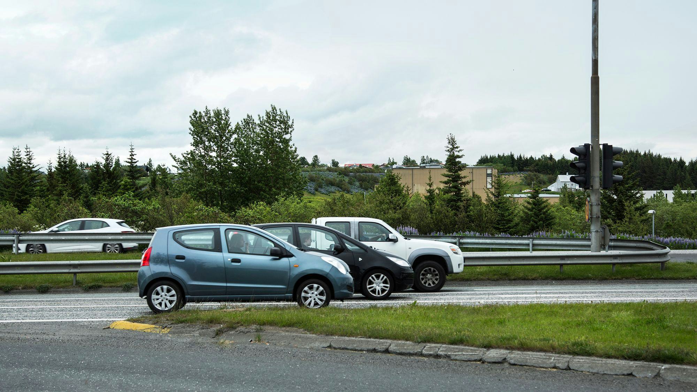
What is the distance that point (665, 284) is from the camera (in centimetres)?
1555

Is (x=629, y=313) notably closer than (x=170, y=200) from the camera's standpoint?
Yes

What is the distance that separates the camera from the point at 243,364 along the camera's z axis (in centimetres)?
624

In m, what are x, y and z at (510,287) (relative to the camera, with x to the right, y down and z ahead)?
(4.07, 2.30, 14.80)

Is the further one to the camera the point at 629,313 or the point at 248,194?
the point at 248,194

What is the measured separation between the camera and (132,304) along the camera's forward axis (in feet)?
37.7

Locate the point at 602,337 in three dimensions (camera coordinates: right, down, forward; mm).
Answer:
(2977, 1655, 6914)

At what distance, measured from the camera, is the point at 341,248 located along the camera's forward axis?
1215cm

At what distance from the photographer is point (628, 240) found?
66.2ft

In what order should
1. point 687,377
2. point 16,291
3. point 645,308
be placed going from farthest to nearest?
1. point 16,291
2. point 645,308
3. point 687,377

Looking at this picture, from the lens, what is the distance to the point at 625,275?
16.6 m

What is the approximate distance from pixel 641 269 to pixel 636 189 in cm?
5527

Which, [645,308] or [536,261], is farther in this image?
[536,261]

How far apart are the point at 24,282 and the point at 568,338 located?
13.6 meters

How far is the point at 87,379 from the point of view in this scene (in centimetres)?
571

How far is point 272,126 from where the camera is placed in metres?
77.2

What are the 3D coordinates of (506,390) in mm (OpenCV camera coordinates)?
(1425, 1753, 5316)

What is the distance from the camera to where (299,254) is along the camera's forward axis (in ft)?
33.4

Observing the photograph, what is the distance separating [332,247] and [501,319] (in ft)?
15.7

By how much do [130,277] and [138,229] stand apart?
40.6 ft

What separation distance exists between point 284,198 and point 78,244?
9.87 m

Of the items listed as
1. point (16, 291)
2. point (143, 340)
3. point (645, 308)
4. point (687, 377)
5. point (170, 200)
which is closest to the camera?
point (687, 377)

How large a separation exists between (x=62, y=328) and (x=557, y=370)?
662cm
